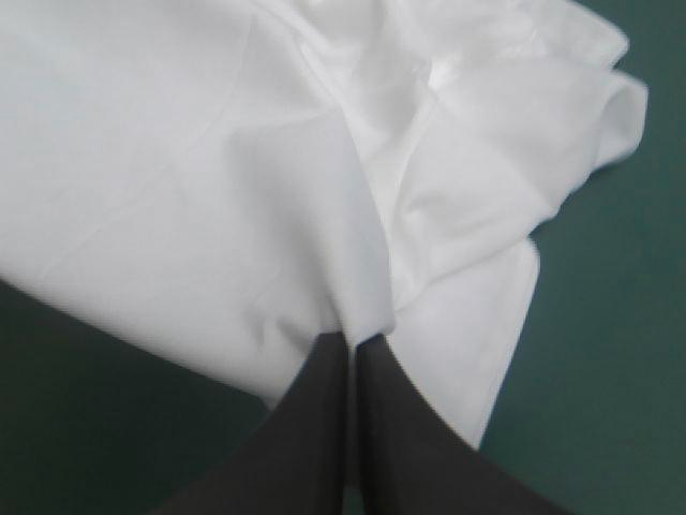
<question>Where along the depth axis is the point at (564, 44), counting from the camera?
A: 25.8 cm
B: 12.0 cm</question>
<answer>A: 25.8 cm</answer>
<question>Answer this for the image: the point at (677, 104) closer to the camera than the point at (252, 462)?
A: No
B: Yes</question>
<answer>A: No</answer>
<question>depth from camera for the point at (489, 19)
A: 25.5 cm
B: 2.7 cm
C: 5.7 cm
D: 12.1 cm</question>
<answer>A: 25.5 cm</answer>
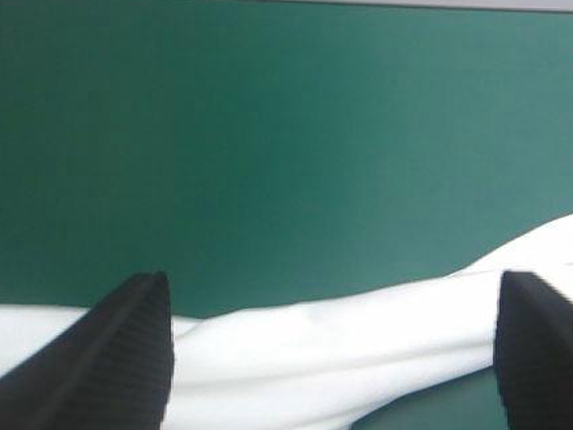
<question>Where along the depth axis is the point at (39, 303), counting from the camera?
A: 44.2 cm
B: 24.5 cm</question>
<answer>A: 44.2 cm</answer>
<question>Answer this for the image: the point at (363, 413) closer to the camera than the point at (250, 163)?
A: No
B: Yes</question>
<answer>B: Yes</answer>
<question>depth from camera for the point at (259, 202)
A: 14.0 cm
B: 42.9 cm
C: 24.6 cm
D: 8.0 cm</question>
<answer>B: 42.9 cm</answer>
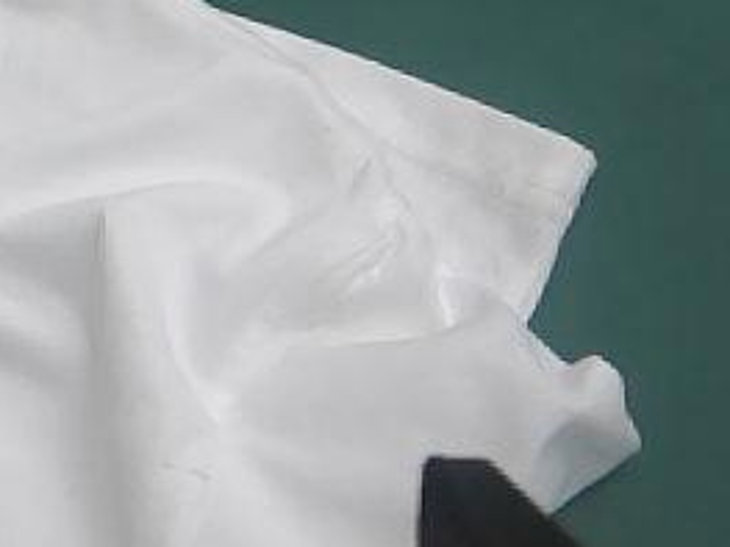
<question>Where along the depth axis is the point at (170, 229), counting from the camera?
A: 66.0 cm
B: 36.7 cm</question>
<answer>B: 36.7 cm</answer>
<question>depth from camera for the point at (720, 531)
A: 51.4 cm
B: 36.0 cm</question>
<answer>B: 36.0 cm</answer>
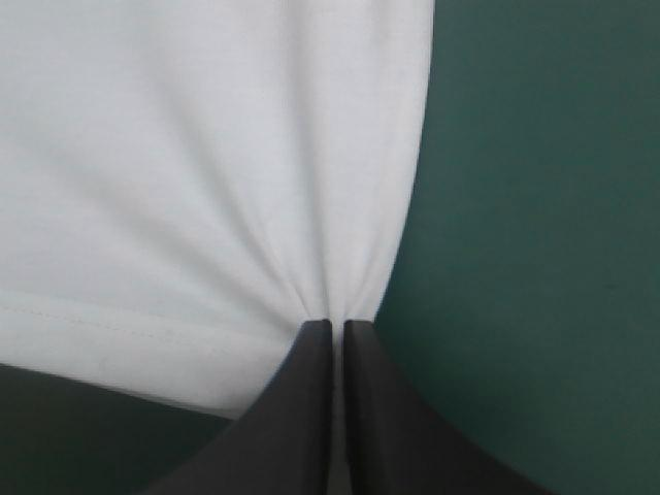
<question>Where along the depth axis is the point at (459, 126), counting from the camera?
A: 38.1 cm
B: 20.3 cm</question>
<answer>B: 20.3 cm</answer>
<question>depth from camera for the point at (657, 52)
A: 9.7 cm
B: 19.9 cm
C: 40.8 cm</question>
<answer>B: 19.9 cm</answer>
